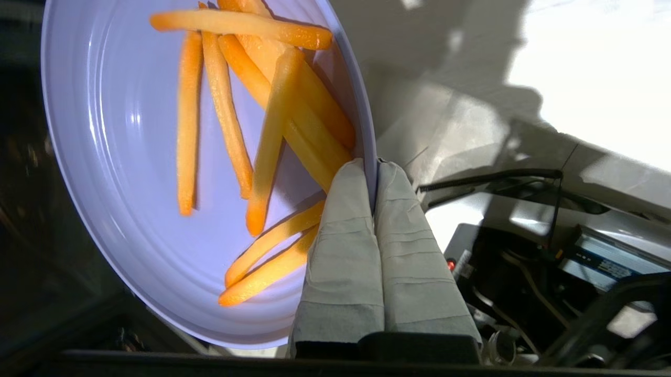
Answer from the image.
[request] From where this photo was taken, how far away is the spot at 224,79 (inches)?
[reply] About 6.4 inches.
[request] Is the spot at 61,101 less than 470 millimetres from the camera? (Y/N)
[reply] Y.
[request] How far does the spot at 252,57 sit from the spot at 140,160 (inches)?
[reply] About 4.4 inches.
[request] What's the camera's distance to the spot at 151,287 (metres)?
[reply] About 0.205 metres.
